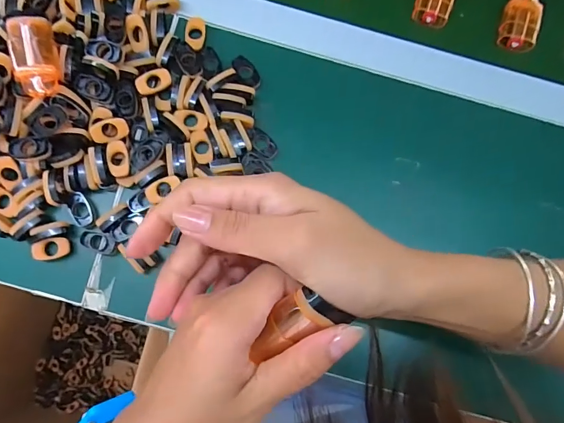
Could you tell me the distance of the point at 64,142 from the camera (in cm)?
34.0

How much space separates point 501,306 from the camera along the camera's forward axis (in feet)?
0.63

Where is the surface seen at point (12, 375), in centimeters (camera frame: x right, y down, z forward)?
(-52.4, 31.8, 69.7)

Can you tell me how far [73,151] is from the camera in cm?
34.2

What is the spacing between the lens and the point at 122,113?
1.174ft

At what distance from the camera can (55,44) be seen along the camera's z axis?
33.9 cm

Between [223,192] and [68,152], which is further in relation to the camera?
[68,152]

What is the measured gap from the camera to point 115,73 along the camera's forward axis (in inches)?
13.94

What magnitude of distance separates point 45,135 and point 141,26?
0.13 meters

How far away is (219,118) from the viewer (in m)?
0.36

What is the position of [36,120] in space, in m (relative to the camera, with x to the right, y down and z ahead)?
(-0.217, -0.079, 0.334)

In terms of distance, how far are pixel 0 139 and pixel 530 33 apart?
0.52m

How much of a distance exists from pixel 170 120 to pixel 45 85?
0.11 metres

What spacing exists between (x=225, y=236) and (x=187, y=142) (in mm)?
215

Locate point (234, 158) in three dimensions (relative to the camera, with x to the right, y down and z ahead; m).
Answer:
(-0.046, -0.049, 0.362)

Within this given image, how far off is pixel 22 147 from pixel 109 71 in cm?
10.4

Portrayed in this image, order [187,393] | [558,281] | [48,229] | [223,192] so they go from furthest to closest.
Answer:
[48,229], [558,281], [223,192], [187,393]

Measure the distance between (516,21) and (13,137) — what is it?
497 millimetres

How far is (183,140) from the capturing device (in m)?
0.36

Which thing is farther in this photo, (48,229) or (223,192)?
(48,229)

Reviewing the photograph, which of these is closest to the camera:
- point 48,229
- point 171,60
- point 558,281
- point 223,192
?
point 223,192

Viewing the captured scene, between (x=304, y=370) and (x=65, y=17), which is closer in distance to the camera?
(x=304, y=370)

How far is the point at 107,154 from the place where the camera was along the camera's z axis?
0.34 metres
